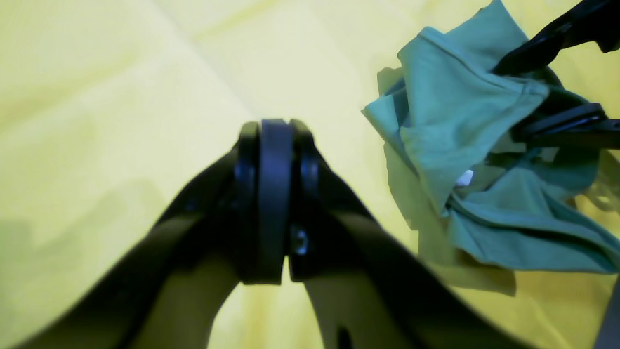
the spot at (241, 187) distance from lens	0.09 meters.
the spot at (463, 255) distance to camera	0.31 meters.
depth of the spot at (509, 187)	0.33 meters.
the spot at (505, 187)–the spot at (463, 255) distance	0.07 meters.
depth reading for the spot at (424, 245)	0.30 meters.
